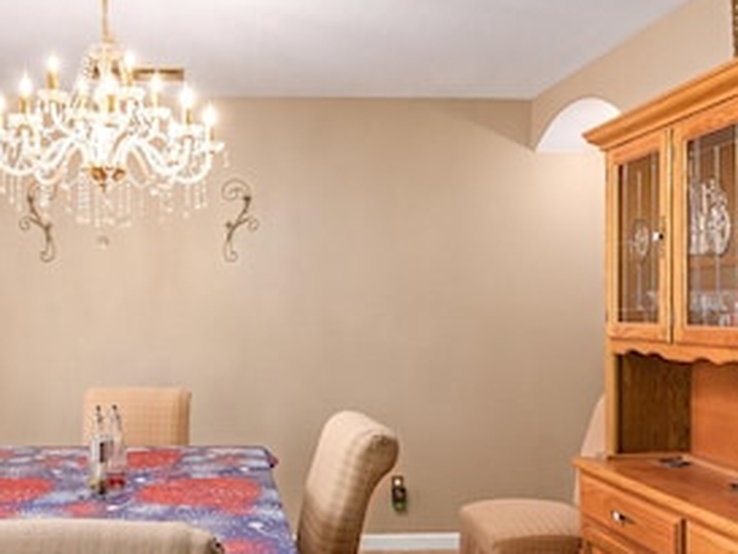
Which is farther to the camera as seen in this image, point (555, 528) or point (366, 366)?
point (366, 366)

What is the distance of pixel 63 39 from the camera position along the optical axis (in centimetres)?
331

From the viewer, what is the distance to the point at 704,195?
2.61 meters

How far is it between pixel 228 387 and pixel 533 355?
1671 millimetres

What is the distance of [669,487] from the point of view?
2626mm

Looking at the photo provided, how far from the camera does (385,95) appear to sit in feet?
14.7

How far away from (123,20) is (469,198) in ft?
7.08

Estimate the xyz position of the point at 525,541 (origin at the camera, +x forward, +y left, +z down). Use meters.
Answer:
(3.13, -0.56, 0.99)

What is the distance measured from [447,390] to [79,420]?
6.54ft

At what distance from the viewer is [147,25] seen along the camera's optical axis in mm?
3217

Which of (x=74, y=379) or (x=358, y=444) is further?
(x=74, y=379)

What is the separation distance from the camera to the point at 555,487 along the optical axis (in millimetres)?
4594

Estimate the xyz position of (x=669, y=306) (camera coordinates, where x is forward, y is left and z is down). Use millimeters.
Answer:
(2711, -908, 98)

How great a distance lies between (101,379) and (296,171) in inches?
60.4

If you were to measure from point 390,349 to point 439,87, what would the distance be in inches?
55.3

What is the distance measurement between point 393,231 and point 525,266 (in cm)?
75

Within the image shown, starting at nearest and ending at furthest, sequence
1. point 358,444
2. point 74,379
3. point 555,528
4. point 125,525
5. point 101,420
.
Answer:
point 125,525 → point 358,444 → point 101,420 → point 555,528 → point 74,379

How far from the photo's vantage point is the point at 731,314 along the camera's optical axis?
246cm

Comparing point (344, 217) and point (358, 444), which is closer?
point (358, 444)

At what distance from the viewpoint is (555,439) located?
15.1 feet

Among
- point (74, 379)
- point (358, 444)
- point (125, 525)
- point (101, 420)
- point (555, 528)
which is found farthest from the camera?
point (74, 379)

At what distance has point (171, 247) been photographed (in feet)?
13.9

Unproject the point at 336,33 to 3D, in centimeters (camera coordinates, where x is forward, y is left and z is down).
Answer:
(343, 15, -101)
